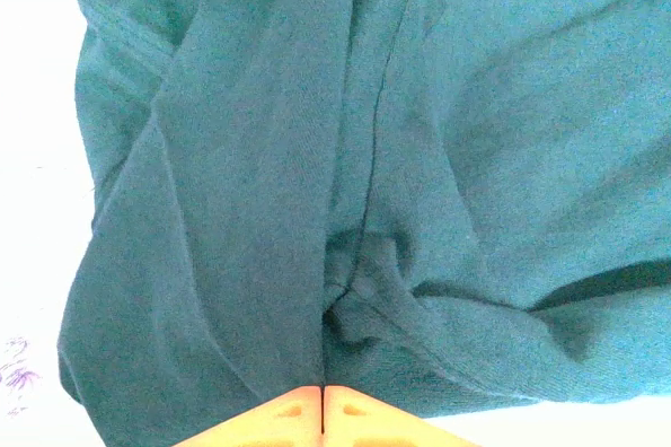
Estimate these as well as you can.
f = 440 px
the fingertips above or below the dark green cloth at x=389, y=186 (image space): below
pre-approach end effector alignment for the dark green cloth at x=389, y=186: 25 mm right / 22 mm up
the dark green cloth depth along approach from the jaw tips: 83 mm
